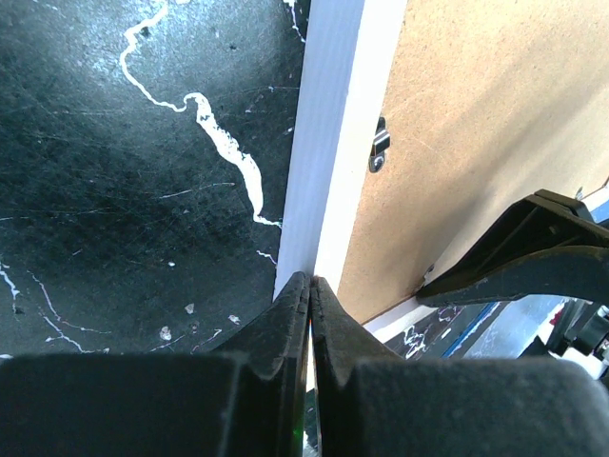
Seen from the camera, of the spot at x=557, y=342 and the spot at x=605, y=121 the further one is the spot at x=557, y=342.
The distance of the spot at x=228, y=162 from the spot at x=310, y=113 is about 3 centimetres.
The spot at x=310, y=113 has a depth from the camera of 12 centimetres.
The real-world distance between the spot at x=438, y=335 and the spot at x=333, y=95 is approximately 31 centimetres.
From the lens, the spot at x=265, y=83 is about 12 centimetres away.
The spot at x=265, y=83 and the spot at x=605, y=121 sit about 32 centimetres from each other.
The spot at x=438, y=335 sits 37 centimetres from the camera.
